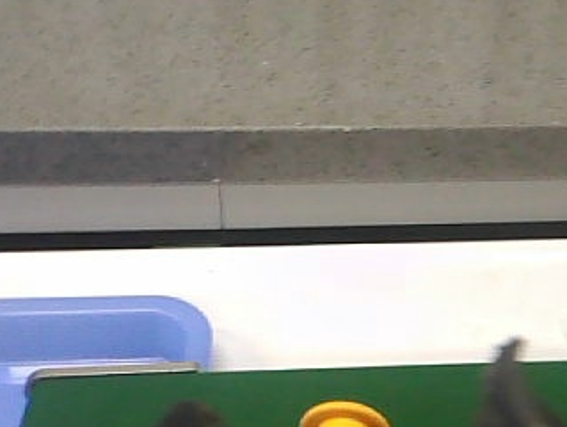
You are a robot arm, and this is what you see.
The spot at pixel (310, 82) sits 57cm from the camera.
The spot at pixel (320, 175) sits 55cm from the camera.
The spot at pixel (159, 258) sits 58cm from the camera.
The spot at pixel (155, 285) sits 56cm from the camera.
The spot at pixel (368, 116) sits 54cm from the camera.
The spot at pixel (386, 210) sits 58cm from the camera.
